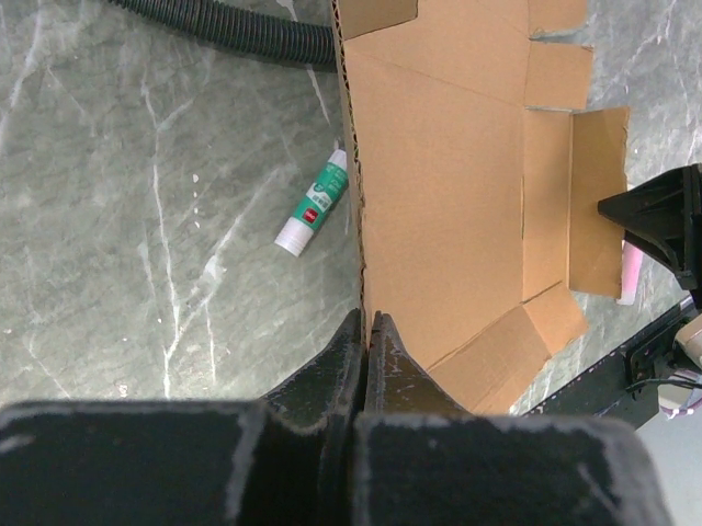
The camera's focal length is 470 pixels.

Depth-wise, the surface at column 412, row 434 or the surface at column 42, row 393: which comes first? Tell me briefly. The surface at column 412, row 434 is closest.
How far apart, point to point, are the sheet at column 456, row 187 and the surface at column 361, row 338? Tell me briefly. Around 0.251 metres.
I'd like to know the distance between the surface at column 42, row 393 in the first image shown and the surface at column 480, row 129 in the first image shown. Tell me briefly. I'd say 0.345 metres.
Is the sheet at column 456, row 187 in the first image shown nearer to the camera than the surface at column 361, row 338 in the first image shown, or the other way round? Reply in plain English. the surface at column 361, row 338 in the first image shown
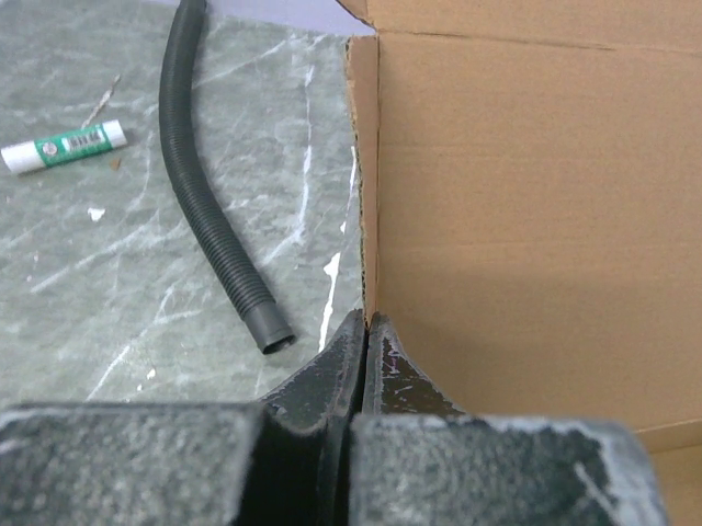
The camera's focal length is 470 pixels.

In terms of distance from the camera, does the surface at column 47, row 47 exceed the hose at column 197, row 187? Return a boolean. True
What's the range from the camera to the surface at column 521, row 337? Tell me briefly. 0.203 metres from the camera.
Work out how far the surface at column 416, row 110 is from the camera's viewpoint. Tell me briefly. Approximately 0.163 metres.
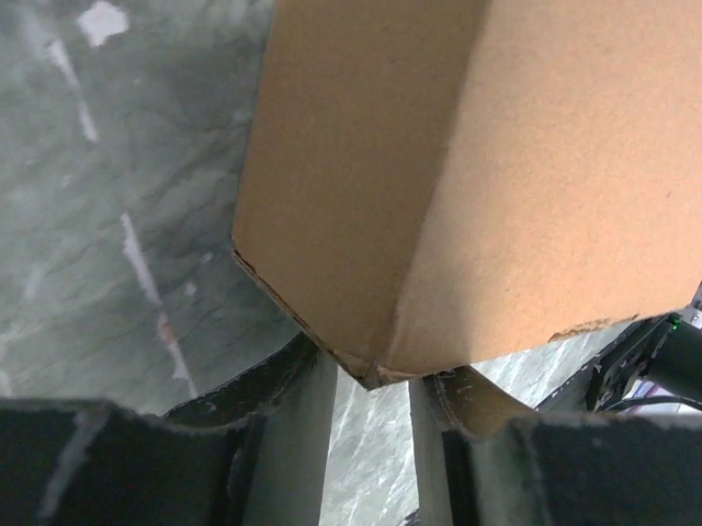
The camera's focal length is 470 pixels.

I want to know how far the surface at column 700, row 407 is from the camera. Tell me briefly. It's roughly 0.361 metres from the lens.
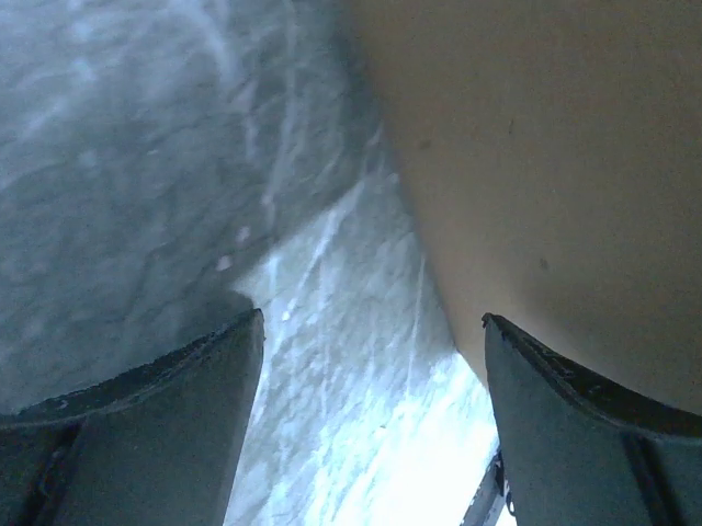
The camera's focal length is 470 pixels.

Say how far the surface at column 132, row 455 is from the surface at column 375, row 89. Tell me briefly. Looks like 0.148 metres.
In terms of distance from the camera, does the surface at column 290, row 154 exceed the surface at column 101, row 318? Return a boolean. True
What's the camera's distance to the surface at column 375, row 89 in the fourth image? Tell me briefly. It's roughly 0.181 metres from the lens.
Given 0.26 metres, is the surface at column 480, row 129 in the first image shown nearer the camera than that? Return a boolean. False
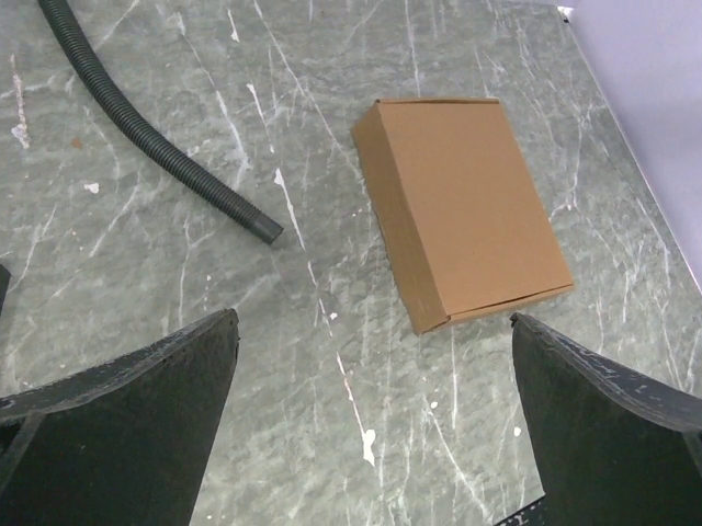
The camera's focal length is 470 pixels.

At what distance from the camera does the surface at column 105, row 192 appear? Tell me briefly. Approximately 0.470 metres.
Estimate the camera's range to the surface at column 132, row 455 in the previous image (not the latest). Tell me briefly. That's 0.077 metres.
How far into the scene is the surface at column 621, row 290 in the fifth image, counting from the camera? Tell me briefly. It's about 0.641 metres away.
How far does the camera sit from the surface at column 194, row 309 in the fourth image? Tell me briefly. The depth is 0.138 metres.
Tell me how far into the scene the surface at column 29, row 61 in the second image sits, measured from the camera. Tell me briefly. Roughly 0.444 metres.
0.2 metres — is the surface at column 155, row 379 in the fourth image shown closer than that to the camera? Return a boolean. True
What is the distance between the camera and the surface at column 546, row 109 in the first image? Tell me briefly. It's 0.412 metres away.
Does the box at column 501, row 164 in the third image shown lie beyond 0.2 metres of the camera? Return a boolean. False
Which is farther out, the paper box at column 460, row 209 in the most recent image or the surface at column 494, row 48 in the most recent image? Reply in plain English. The surface at column 494, row 48 in the most recent image.
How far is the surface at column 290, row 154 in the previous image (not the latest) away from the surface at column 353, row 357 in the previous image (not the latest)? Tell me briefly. 0.097 metres or so.
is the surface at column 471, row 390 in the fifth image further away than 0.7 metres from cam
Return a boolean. False
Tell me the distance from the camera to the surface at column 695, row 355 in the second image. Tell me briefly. Its depth is about 0.219 metres.
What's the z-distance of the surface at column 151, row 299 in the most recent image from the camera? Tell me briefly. Estimated at 0.448 metres.
